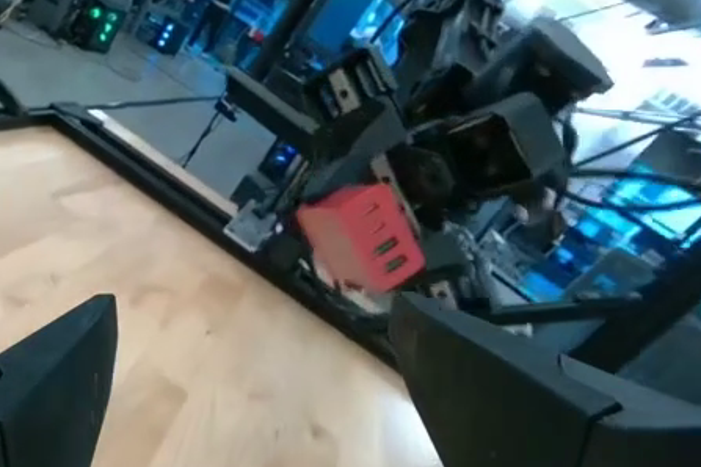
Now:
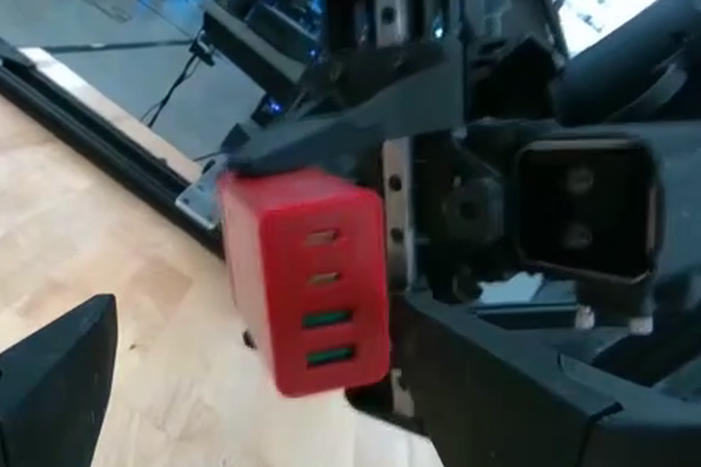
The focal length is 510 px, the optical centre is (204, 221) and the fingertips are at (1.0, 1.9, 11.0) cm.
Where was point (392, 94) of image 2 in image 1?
[367, 135]
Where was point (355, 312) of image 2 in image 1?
[398, 241]
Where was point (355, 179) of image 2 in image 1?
[365, 184]
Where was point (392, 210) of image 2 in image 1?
[392, 194]
